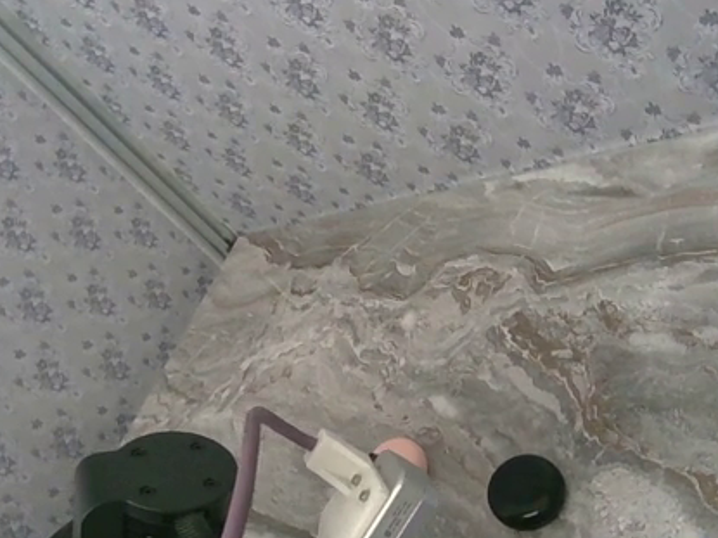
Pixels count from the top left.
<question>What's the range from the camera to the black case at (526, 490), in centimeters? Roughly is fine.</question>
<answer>42 cm.</answer>
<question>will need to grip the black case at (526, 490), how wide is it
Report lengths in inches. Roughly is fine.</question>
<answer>2 in.</answer>
